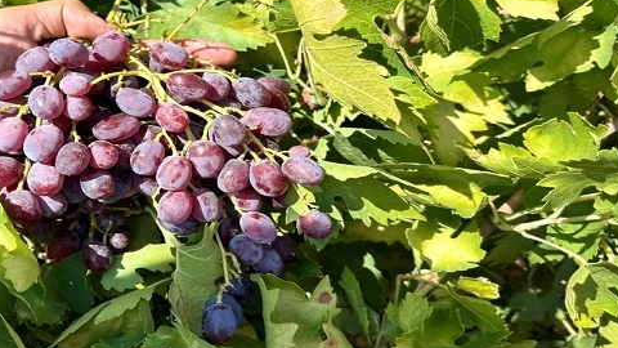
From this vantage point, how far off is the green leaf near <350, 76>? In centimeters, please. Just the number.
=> 53.5
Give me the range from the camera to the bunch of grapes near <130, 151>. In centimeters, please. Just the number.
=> 55.1
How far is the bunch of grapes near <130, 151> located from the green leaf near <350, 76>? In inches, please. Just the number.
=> 4.9
